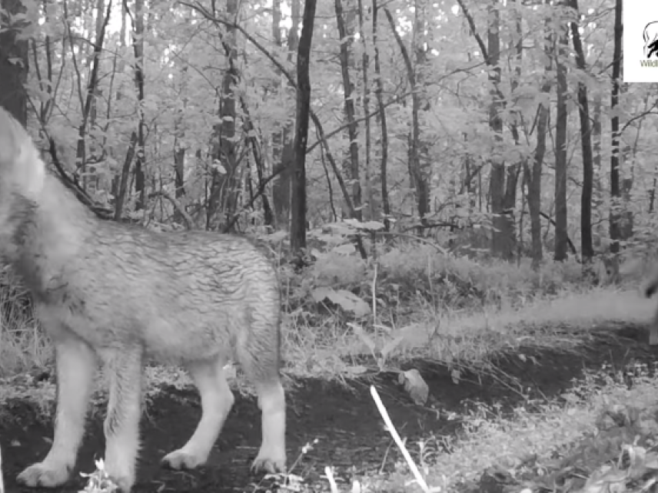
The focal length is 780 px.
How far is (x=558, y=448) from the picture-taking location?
2.27 metres

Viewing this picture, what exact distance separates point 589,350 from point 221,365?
5.65 feet

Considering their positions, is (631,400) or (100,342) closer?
(100,342)

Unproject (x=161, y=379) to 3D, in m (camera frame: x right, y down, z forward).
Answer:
(-0.51, 0.41, 2.39)

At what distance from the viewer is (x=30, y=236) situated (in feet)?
5.95

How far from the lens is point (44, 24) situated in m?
2.77

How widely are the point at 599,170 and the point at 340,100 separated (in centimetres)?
156

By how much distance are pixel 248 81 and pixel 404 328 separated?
1.97 meters

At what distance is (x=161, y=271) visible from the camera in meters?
2.04

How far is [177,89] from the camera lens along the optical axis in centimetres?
371

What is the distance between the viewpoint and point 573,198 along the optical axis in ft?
11.0

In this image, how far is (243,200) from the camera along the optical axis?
3.33 meters

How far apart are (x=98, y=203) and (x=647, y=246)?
212 cm

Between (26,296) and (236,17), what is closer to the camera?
(26,296)

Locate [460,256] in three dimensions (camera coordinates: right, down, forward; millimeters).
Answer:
(614, 45, 3661)

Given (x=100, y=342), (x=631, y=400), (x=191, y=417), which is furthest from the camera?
(x=631, y=400)

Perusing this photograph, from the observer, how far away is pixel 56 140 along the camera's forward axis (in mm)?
2509

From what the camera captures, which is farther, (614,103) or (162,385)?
(614,103)

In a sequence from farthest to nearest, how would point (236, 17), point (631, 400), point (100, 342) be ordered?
1. point (236, 17)
2. point (631, 400)
3. point (100, 342)

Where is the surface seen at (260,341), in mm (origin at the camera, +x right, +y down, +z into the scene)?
(-186, 257, 2112)

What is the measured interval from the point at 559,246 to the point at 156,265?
2.17 meters

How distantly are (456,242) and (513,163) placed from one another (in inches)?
25.4

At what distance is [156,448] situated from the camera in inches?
81.1
